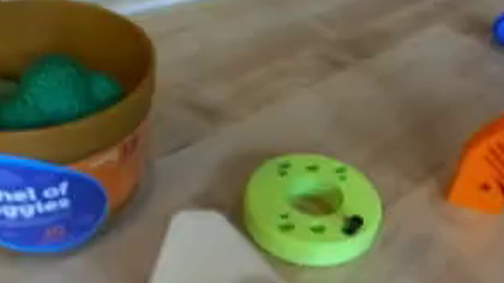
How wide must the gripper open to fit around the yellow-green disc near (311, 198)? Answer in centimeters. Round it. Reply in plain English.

A gripper closing on the yellow-green disc near (311, 198) needs an opening of about 9 centimeters.

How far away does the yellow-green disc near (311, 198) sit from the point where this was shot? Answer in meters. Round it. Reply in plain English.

From the lens, the yellow-green disc near (311, 198) is about 0.41 meters away.

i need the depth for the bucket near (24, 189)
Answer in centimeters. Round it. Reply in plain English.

In this image, the depth of the bucket near (24, 189) is roughly 30 centimeters.

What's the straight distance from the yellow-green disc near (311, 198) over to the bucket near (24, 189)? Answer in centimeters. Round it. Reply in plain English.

A straight line from the yellow-green disc near (311, 198) to the bucket near (24, 189) would be 18 centimeters long.

